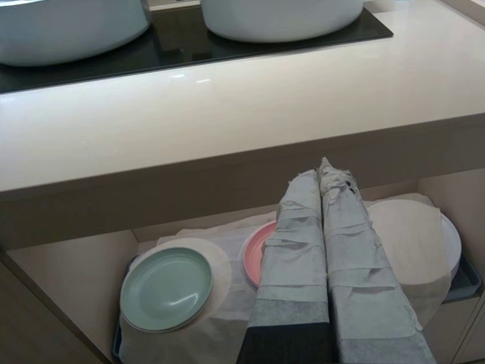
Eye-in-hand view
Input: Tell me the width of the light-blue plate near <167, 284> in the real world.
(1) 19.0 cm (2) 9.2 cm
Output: 1
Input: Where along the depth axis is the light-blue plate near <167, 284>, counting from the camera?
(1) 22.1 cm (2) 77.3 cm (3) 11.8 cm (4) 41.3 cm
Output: 2
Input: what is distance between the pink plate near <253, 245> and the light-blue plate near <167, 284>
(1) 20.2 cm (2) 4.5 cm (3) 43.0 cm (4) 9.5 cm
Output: 1
